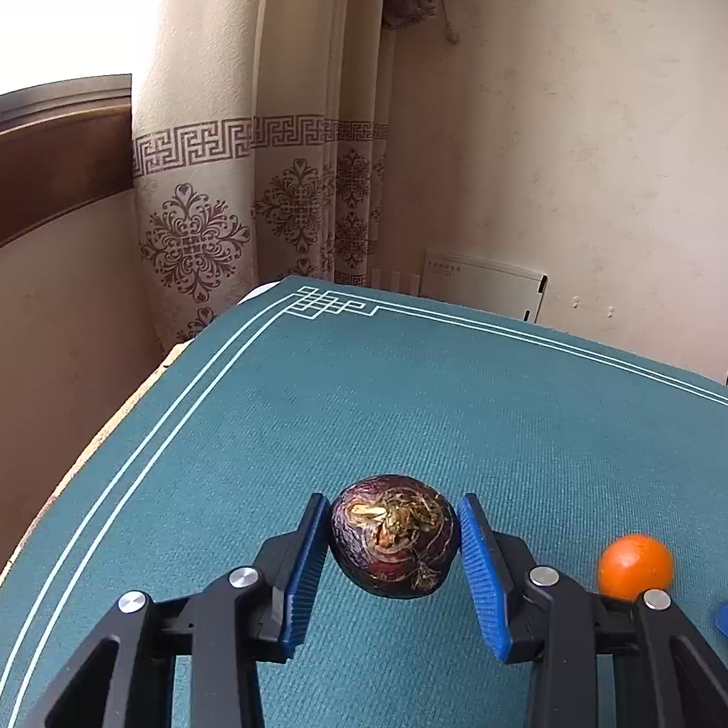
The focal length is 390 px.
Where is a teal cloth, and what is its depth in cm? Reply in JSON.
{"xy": [581, 442], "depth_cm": 23.9}
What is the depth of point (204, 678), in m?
0.045
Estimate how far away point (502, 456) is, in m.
0.223
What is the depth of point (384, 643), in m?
0.141
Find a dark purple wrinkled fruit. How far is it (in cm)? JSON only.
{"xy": [396, 536], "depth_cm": 10.2}
